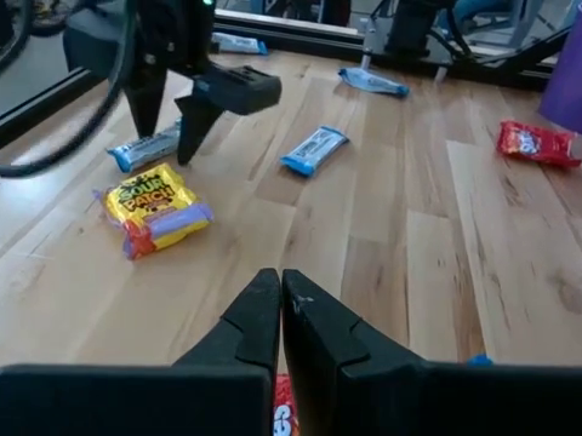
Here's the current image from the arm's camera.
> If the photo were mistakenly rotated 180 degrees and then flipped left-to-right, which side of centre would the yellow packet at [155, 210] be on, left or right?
left
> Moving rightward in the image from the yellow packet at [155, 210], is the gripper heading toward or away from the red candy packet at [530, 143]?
toward
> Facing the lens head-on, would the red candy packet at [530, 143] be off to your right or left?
left
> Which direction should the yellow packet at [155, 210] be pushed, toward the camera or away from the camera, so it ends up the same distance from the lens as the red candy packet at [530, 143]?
away from the camera
